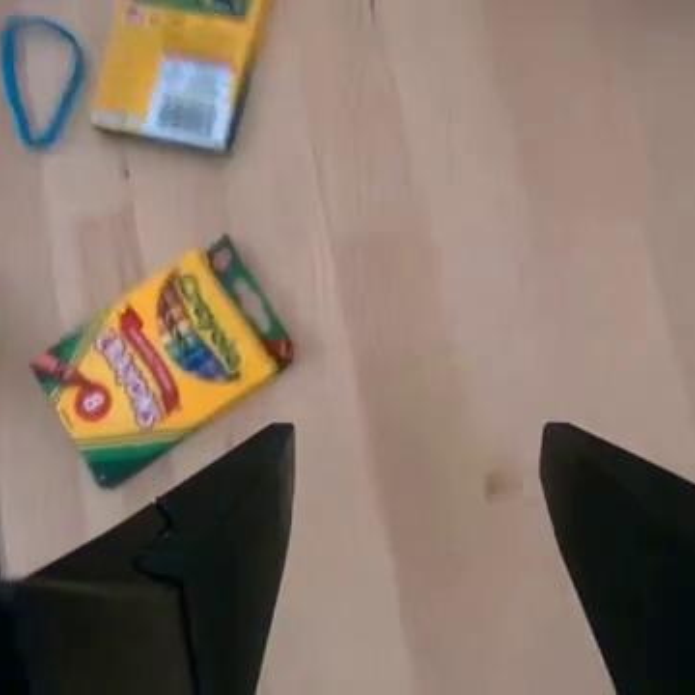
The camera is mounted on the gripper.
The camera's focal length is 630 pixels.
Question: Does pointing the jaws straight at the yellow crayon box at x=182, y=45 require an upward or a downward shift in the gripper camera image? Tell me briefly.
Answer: Up, toward the yellow crayon box at x=182, y=45.

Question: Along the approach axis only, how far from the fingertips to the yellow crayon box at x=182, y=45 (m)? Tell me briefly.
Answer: Around 0.241 metres to go.

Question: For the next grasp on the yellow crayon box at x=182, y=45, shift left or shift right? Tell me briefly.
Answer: left

